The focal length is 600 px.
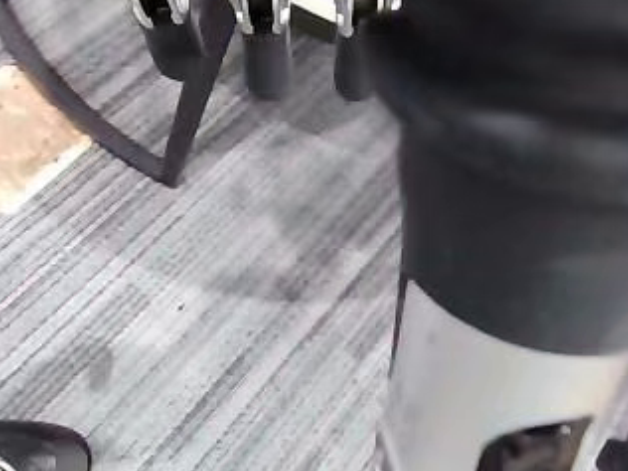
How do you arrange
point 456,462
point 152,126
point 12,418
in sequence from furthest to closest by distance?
1. point 152,126
2. point 12,418
3. point 456,462

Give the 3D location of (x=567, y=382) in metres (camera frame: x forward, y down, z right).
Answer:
(0.084, 0.021, 0.036)

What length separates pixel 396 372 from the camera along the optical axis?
102 millimetres

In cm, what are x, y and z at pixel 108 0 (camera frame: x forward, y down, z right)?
(65.1, -25.1, -21.9)

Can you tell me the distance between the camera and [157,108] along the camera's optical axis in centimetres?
64.2

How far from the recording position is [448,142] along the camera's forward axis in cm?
6.8

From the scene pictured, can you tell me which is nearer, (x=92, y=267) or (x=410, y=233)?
(x=410, y=233)

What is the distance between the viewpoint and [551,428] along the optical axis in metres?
0.090

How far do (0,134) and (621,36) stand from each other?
0.637 m

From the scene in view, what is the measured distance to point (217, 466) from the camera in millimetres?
579

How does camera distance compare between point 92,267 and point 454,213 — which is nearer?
point 454,213

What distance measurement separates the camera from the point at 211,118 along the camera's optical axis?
2.157 feet

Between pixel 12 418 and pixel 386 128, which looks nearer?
pixel 12 418

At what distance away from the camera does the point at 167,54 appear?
0.165 m

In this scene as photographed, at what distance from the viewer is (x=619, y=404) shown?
72.9cm

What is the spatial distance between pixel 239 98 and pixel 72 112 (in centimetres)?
17.4

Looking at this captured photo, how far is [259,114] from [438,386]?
60.9cm

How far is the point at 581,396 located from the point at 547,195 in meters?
0.037

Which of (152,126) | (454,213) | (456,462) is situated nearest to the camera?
(454,213)

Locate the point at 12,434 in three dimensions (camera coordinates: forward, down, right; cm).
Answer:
(51.2, 16.6, -25.1)

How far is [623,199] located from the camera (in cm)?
6.3

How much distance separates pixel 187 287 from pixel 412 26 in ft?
1.852

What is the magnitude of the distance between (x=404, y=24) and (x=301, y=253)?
58.6 cm
